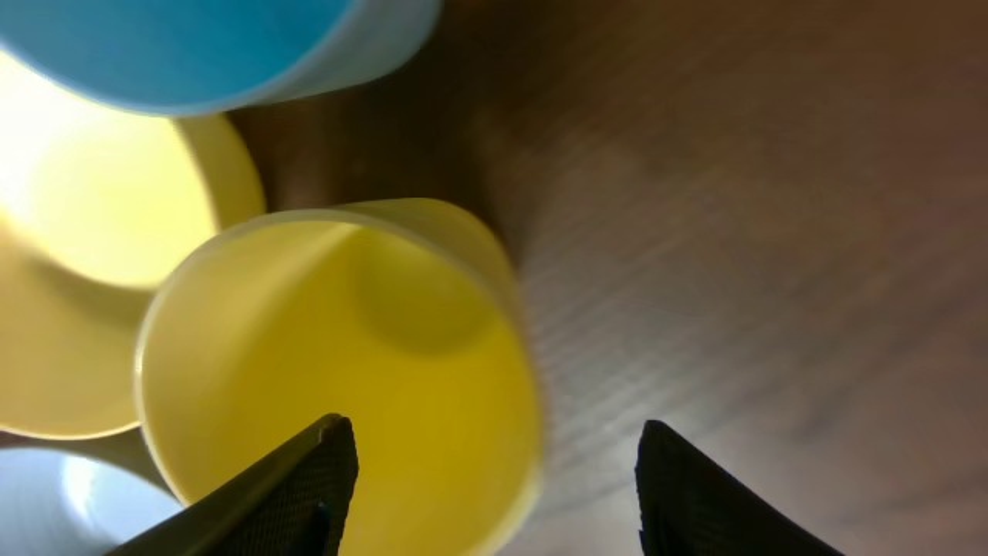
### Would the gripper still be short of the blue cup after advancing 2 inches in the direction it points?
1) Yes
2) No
2) No

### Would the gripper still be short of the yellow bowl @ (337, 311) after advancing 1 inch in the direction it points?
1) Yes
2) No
1) Yes

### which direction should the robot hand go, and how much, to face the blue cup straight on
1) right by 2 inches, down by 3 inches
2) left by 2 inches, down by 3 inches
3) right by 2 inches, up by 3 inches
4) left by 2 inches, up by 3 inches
4) left by 2 inches, up by 3 inches

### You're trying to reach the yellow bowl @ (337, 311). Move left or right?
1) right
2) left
2) left

